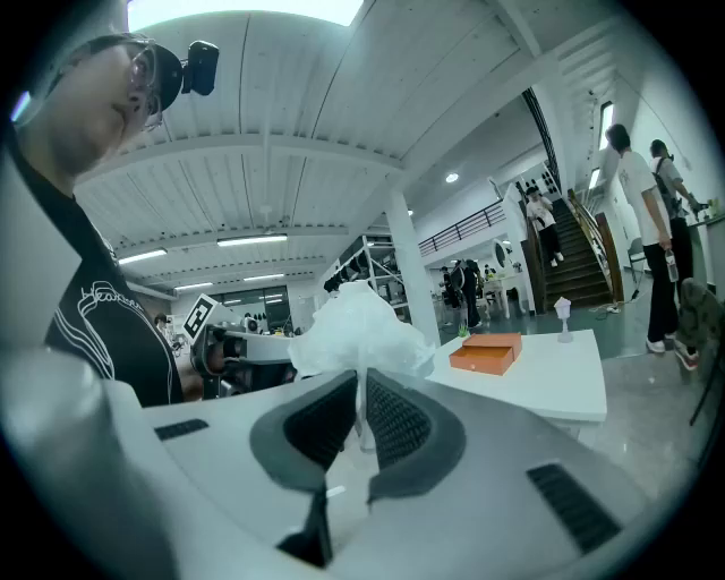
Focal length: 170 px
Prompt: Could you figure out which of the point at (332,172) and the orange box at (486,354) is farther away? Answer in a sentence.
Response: Of the point at (332,172) and the orange box at (486,354), the more remote from the camera is the point at (332,172).

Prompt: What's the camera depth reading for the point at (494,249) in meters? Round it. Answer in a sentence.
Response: Along the camera's viewing axis, the point at (494,249) is 3.2m out.

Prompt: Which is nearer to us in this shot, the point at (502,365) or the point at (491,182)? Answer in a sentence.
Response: Between the point at (502,365) and the point at (491,182), the lens is nearest to the point at (502,365).

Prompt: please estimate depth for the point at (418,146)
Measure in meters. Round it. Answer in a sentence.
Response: The distance from the camera to the point at (418,146) comes out to 1.7m.

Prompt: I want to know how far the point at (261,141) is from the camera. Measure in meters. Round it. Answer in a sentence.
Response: Measured from the camera, the point at (261,141) is 1.1m away.

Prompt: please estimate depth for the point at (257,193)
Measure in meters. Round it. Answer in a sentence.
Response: Relative to the camera, the point at (257,193) sits at a depth of 1.9m.

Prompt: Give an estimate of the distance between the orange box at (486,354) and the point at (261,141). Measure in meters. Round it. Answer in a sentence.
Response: The direct distance between the orange box at (486,354) and the point at (261,141) works out to 2.2m.

